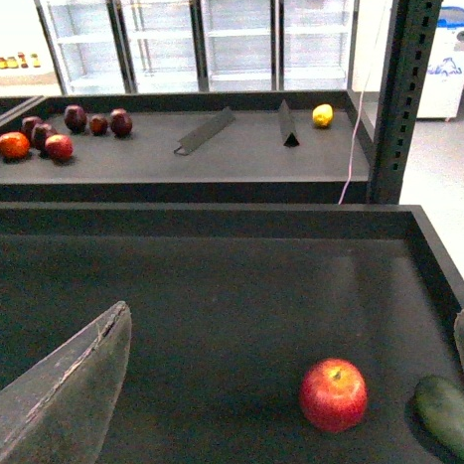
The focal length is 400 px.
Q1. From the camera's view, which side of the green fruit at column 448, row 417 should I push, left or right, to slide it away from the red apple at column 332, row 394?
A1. left

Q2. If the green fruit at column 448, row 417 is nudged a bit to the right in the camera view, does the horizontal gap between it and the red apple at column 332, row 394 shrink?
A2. no

